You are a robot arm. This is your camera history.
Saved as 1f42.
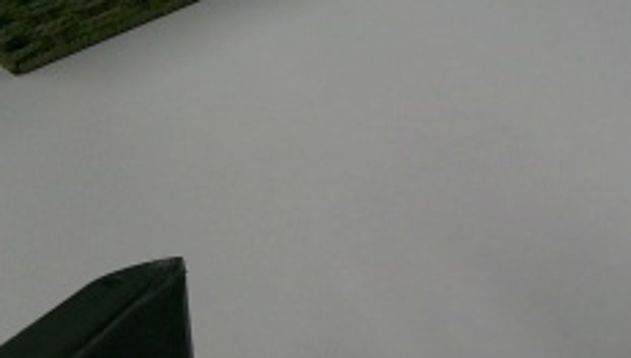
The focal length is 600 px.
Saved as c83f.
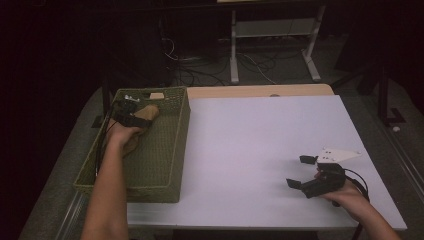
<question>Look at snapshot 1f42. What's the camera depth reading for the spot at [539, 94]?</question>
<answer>24.2 cm</answer>
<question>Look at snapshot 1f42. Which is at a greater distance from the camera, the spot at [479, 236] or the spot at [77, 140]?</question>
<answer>the spot at [77, 140]</answer>
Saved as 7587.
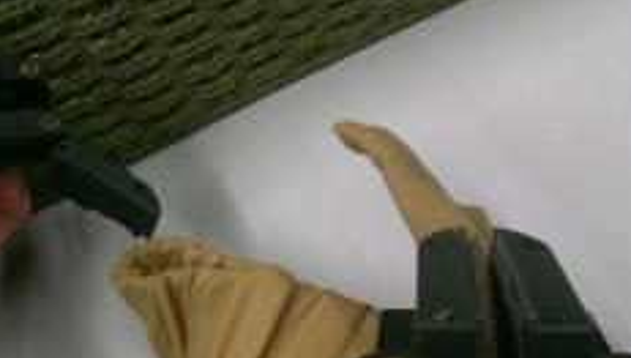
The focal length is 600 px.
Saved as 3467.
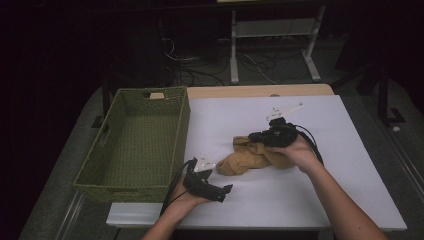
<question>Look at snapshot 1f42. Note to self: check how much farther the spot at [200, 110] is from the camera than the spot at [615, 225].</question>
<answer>11.5 cm</answer>
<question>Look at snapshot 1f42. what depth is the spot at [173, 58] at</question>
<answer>34.1 cm</answer>
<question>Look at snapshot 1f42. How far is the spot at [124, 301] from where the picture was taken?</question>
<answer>7.9 cm</answer>
